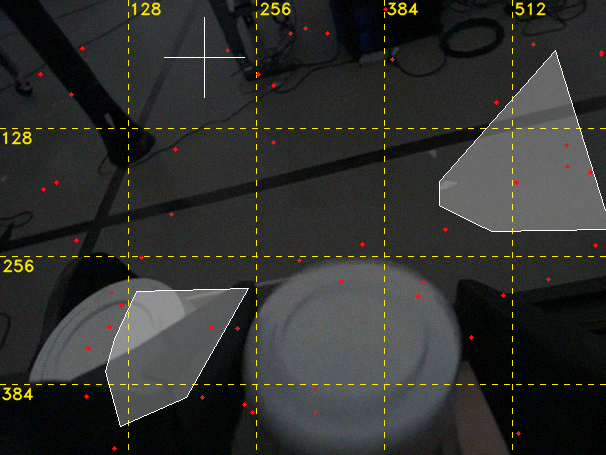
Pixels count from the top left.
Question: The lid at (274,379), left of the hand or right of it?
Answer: Left.

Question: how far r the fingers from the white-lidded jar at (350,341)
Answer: 0.021 m.

